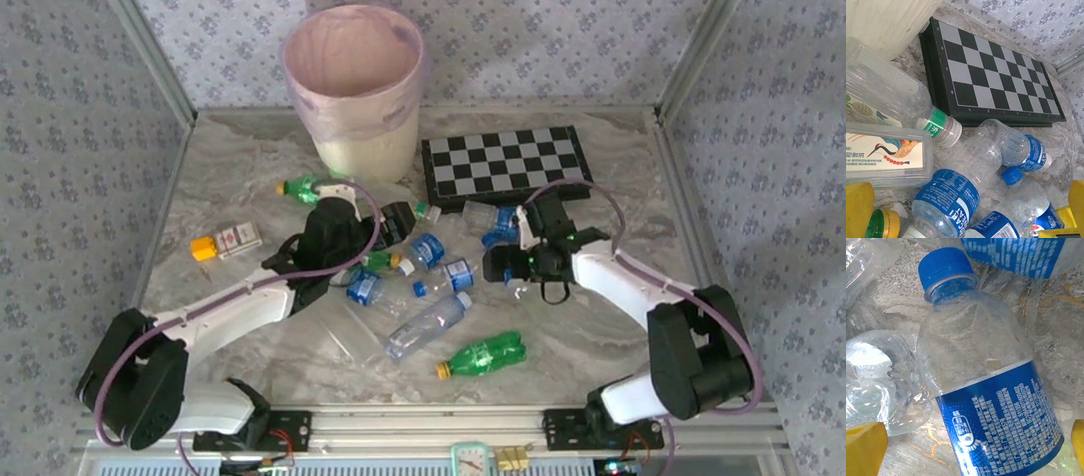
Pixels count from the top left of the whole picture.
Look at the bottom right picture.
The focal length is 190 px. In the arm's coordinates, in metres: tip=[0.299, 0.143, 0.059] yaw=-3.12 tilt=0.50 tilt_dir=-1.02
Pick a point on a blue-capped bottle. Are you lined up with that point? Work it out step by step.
Blue-capped bottle: pixel (987, 387)
Spot straight below the gripper: (979, 430)
Offset right in the image ~ 0.007 m
Offset up in the image ~ 0.023 m
Image right, in the arm's axes = (cos(yaw), sin(yaw)) = (cos(-3.12), sin(-3.12)) = (-1.000, -0.022)
Image up, in the arm's axes = (-sin(yaw), cos(yaw)) = (0.022, -1.000)
Move = offset right * image right + offset up * image up = 0.007 * (-1.000, -0.022) + 0.023 * (0.022, -1.000) = (-0.006, -0.023) m
Goal = tip + move = (0.299, 0.143) + (-0.006, -0.023) = (0.293, 0.120) m
Distance to move = sqrt((-0.006)**2 + (-0.023)**2) = 0.024 m
Lined up (within 0.02 m)? 0.024 >= 0.02, so no
